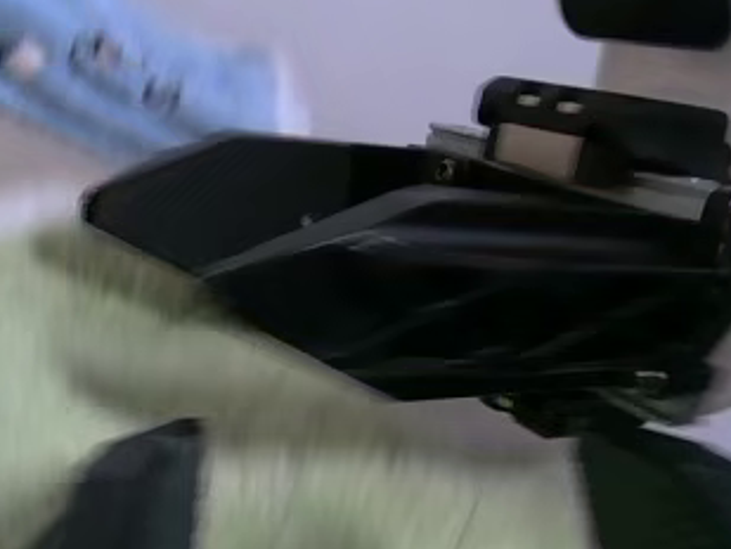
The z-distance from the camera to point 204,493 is 10 centimeters.
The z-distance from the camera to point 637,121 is 15 centimeters.
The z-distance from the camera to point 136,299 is 14 centimeters.
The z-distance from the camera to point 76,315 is 13 centimeters.
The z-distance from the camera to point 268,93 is 36 centimeters.
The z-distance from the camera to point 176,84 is 33 centimeters.
